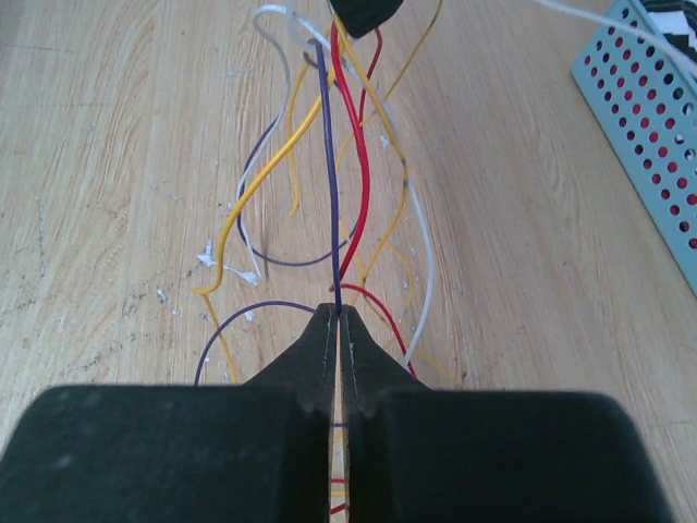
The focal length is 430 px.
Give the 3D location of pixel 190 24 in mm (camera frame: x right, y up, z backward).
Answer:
(-130, 193, -343)

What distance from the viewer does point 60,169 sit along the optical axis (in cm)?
26.5

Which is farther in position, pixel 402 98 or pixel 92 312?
pixel 402 98

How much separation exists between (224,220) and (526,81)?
1.032 feet

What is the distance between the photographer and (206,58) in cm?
33.0

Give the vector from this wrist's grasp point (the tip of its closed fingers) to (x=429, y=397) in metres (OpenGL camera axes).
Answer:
(0.012, 0.007, 0.115)

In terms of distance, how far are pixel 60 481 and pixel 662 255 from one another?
41.5 cm

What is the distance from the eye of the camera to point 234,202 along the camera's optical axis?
0.281 metres

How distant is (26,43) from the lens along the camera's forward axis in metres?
0.302

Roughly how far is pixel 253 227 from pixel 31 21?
0.233m

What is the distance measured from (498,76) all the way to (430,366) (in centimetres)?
28.7

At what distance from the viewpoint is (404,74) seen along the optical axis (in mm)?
370

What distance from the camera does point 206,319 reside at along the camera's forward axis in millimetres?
244

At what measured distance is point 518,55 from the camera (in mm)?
417

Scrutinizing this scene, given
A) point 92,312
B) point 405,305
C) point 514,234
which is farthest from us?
point 514,234

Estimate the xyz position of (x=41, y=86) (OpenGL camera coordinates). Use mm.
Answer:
(-211, 121, -289)

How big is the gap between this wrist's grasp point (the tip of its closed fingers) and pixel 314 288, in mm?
119

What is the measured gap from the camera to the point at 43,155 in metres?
0.267

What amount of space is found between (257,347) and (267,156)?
13.6 cm

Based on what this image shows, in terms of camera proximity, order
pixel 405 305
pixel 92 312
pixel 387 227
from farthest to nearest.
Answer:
1. pixel 387 227
2. pixel 405 305
3. pixel 92 312

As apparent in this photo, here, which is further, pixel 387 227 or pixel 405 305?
pixel 387 227

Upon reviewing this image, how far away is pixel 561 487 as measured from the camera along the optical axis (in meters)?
0.030

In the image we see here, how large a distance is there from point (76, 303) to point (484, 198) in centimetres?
27.9

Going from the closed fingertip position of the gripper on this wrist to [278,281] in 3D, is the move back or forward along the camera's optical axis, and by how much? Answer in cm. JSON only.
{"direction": "forward", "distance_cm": 11.4}

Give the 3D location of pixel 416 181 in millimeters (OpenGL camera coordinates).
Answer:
(49, 62, -320)

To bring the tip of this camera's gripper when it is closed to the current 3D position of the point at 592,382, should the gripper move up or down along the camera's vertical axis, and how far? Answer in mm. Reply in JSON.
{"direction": "down", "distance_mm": 61}

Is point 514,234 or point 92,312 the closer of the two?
point 92,312
